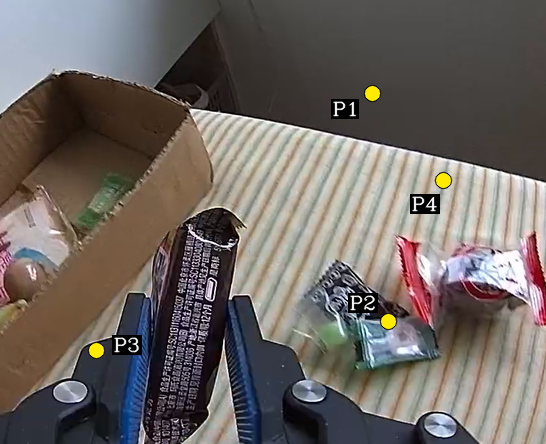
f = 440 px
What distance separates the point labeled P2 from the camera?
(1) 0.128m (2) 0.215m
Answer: (2) 0.215m
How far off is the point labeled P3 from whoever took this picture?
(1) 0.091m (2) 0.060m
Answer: (1) 0.091m
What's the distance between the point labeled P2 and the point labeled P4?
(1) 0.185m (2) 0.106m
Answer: (2) 0.106m
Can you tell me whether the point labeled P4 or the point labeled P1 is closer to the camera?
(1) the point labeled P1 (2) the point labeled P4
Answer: (2) the point labeled P4
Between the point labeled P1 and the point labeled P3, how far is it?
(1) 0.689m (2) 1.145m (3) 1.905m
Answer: (1) 0.689m
